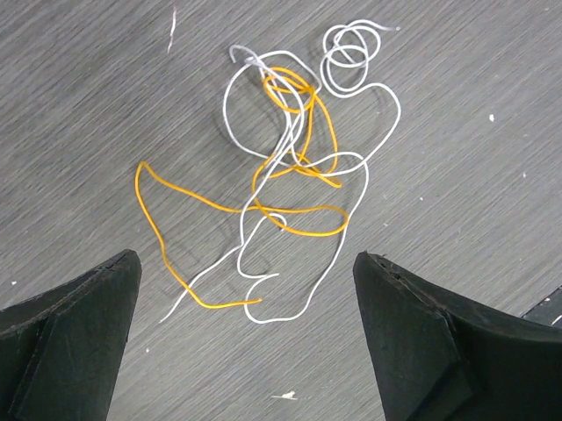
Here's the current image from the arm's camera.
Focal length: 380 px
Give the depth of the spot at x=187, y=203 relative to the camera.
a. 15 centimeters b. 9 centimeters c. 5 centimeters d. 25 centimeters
d

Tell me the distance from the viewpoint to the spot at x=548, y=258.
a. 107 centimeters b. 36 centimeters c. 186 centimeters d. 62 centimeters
b

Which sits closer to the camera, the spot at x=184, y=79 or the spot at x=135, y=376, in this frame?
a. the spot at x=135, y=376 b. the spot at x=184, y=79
b

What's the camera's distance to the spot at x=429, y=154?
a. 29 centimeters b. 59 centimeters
a

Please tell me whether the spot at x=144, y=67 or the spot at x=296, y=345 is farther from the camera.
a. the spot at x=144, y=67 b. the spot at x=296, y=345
b

